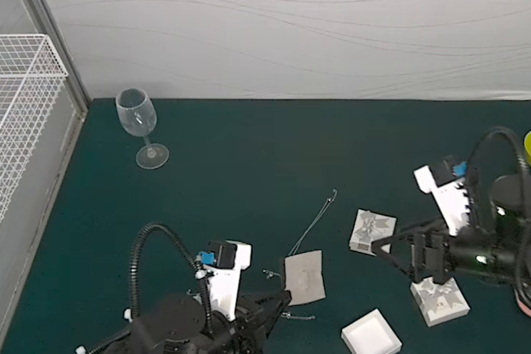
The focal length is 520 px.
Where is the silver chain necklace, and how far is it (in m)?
(303, 236), 1.012 m
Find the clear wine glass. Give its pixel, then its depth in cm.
(135, 108), 98.8 cm
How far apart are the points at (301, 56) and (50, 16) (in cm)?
52.3
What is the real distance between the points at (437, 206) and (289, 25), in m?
0.61
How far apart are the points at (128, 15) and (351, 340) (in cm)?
77.6
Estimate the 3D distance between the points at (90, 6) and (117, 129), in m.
0.26
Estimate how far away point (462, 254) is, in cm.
61.7
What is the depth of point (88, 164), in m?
1.14
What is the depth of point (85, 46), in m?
1.14
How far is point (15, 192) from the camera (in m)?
0.69
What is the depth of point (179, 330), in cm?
53.2
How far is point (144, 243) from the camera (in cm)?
54.0
